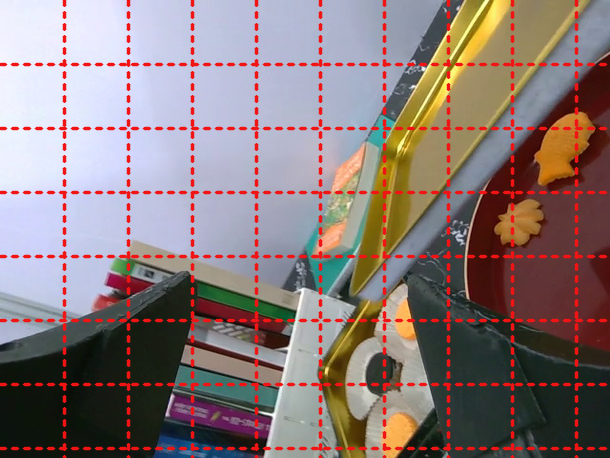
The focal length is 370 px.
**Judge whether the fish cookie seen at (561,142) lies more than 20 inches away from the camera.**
No.

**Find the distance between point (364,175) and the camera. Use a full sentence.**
The z-distance from the camera to point (364,175) is 24.8 inches.

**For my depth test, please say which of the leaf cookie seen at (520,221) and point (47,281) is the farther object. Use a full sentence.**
From the camera's viewpoint, the farther of the leaf cookie seen at (520,221) and point (47,281) is point (47,281).

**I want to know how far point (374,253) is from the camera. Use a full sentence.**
Point (374,253) lies at roughly 8.9 inches from the camera.

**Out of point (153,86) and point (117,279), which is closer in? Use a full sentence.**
From the camera's viewpoint, the closer of point (153,86) and point (117,279) is point (117,279).

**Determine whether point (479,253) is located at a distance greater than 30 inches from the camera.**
No.

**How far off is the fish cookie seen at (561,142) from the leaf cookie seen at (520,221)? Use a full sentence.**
Going straight from the leaf cookie seen at (520,221) to the fish cookie seen at (561,142) covers 2.9 inches.

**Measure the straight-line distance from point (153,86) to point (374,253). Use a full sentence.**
From point (153,86) to point (374,253) it is 23.0 inches.

